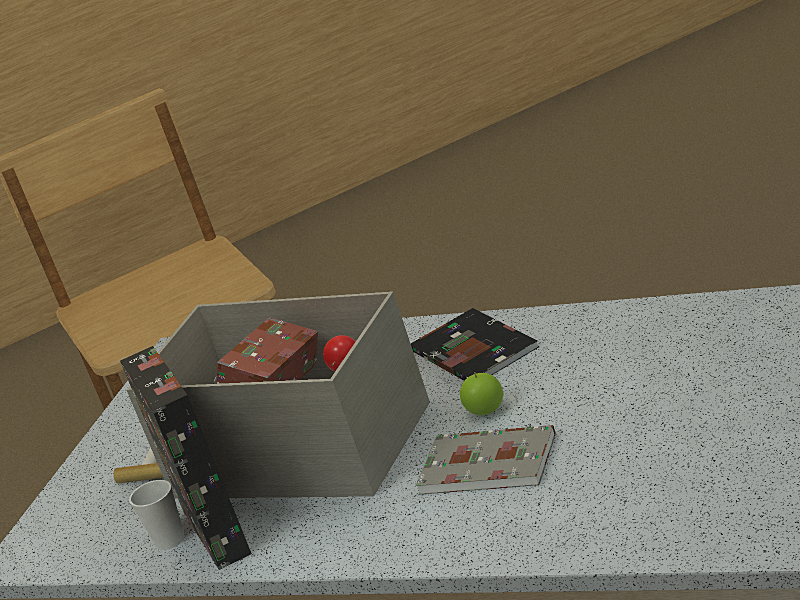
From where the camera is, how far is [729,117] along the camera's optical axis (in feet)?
17.028

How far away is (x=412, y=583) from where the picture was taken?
103.40 inches

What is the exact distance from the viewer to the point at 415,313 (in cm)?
469.8

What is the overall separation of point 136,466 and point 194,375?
18.5 cm

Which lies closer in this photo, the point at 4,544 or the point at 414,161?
the point at 4,544

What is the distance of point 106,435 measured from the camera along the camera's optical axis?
326.5 cm

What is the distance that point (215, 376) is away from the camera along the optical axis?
10.293 feet

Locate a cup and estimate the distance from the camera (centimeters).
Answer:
(158, 513), 283.5 centimeters

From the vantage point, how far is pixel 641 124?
17.466 feet

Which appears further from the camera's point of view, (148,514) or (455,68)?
(455,68)

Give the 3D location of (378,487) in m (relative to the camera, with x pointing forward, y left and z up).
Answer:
(2.853, 0.034, -0.297)

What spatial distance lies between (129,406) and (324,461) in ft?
2.076

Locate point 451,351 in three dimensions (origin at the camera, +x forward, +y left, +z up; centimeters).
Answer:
(314.1, -9.0, -9.0)

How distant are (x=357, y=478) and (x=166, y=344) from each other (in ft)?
1.391

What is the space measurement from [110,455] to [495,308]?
1.613 meters

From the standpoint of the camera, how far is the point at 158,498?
2.893 m

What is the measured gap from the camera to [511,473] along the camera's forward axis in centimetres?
275.0

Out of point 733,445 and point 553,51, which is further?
point 553,51
